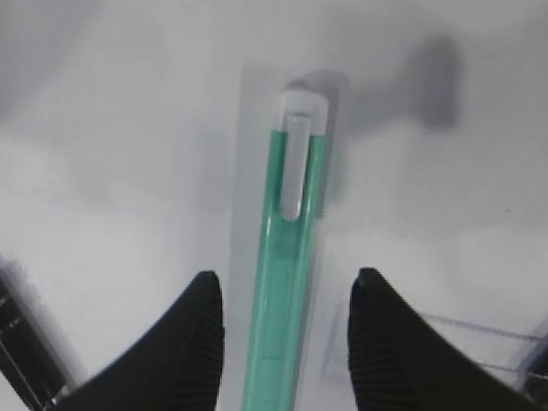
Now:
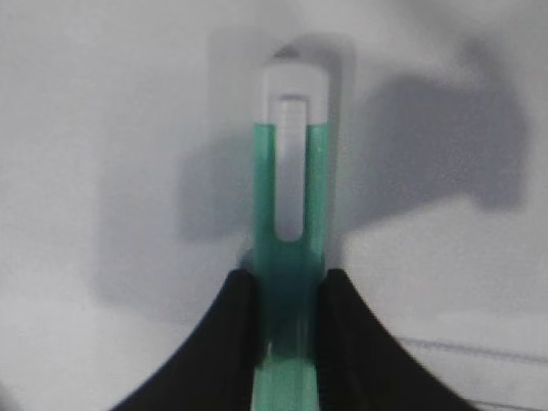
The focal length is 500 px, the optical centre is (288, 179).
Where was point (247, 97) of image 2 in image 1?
[269, 114]
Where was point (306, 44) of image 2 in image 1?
[314, 77]
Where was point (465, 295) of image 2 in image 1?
[429, 274]
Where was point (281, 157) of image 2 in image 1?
[289, 157]
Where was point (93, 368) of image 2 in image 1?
[136, 320]
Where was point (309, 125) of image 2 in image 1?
[311, 135]
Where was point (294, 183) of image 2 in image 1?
[302, 178]
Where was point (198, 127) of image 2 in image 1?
[232, 134]
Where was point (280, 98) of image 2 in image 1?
[292, 114]
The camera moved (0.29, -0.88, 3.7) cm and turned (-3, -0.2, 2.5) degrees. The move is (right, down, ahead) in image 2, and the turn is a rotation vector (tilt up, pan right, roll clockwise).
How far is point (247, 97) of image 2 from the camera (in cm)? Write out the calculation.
Match in image 1: (269, 114)
Lens distortion: small
Without the rotation = (269, 114) rotated by (3, 0.2, -2.5) degrees = (267, 88)
Disparity in x = 267 - 247 = 20 px
Pixels from centre = 267 - 288 = -21 px
Depth = (focal length * move right - pixels from centre * move ahead) / disparity = (500 * 0.29 - (-21) * 3.7) / 20 = (145 - (-77.7)) / 20 = 222.7 / 20 = 11.1 cm
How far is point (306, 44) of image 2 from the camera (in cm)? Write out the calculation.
Match in image 1: (314, 77)
Lens distortion: small
Without the rotation = (314, 77) rotated by (3, 0.2, -2.5) degrees = (311, 48)
Disparity in x = 311 - 306 = 5 px, too small to triangulate
Depth by eye ≈ 10.6 cm
